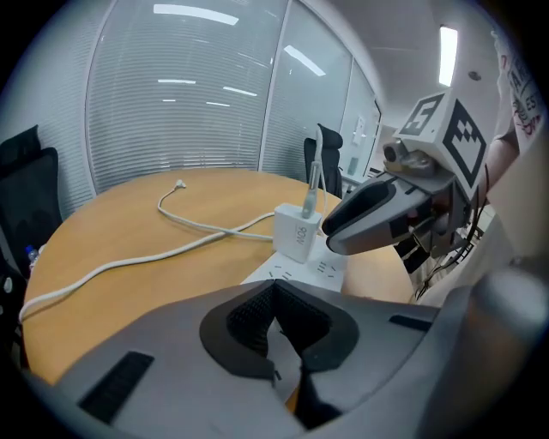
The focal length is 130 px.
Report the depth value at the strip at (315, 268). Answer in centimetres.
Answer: About 14.9 cm.
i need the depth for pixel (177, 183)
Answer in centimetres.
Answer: About 36.3 cm from the camera.
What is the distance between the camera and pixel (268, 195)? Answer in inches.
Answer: Maybe 16.4 in.
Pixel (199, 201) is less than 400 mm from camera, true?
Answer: yes
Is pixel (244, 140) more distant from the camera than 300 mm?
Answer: yes
